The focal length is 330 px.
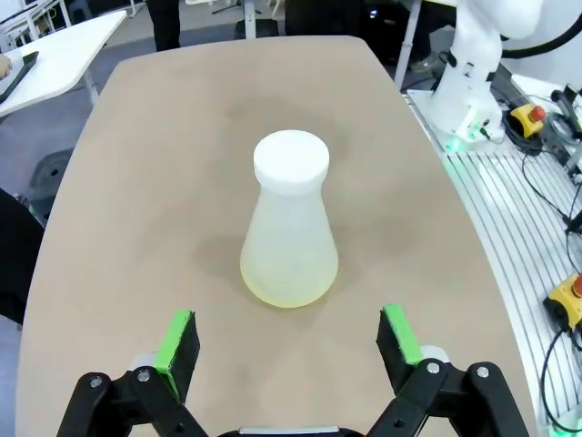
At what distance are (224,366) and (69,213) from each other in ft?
1.02

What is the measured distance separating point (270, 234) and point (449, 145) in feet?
1.93

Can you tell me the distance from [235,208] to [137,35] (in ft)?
10.79

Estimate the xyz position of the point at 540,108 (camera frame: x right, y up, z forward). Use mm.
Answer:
(643, 297, 633)

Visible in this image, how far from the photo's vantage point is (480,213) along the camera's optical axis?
1.892ft

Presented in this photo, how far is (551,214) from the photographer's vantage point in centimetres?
58.4

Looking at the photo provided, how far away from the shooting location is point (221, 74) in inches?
23.39

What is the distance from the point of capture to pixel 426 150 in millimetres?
473

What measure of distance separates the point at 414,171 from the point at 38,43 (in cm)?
133.4

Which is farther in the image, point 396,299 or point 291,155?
point 396,299

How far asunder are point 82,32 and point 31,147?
152.2 cm

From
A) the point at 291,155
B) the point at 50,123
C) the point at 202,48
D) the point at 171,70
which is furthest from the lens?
the point at 50,123

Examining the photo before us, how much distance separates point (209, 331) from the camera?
1.040ft

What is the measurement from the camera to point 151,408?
0.260 feet

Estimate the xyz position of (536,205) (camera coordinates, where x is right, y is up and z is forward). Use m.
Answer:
(0.558, 0.044, 0.597)

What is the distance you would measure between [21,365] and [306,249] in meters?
0.36

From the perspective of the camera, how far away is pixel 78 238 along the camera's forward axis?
1.233ft

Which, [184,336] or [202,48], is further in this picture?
[202,48]

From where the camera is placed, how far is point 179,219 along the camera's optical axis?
1.298 ft

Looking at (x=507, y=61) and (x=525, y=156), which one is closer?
(x=525, y=156)

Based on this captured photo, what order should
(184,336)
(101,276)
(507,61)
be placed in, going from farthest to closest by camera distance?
1. (507,61)
2. (101,276)
3. (184,336)

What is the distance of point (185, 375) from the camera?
115mm

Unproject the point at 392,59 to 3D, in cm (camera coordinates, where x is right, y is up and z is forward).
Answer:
(78.8, 126.8, 223.7)
